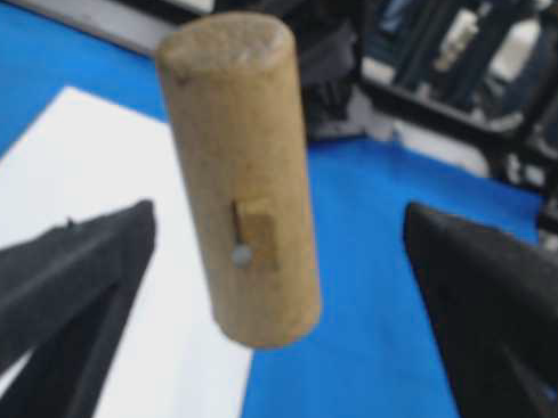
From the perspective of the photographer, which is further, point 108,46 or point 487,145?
point 487,145

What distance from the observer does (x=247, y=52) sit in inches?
6.80

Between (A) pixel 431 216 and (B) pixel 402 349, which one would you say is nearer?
(A) pixel 431 216

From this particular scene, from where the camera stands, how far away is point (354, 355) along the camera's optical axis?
0.53 meters

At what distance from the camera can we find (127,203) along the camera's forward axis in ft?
1.84

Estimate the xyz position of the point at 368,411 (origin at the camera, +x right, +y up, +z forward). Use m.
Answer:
(0.060, -0.137, 0.493)

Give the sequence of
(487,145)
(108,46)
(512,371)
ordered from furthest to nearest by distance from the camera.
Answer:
(487,145) → (108,46) → (512,371)

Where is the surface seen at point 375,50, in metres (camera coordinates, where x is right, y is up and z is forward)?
(0.379, 0.620, 2.833)

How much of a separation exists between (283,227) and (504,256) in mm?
85

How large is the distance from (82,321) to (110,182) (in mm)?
445

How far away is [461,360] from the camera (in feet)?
0.44

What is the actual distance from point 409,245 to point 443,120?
0.79m

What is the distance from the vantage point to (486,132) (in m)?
0.92

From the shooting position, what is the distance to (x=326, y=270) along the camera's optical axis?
0.60 meters

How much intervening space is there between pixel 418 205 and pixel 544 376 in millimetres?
65

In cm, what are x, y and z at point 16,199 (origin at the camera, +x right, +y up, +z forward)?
(-18.8, 0.6, 51.8)

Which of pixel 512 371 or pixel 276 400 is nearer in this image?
pixel 512 371

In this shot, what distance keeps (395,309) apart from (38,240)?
49.0 cm

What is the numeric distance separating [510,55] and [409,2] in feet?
2.56

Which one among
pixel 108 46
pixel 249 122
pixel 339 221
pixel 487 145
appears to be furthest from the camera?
pixel 487 145

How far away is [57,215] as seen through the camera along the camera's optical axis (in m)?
0.52

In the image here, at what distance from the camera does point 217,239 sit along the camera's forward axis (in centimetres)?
19.8

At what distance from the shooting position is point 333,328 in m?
0.55
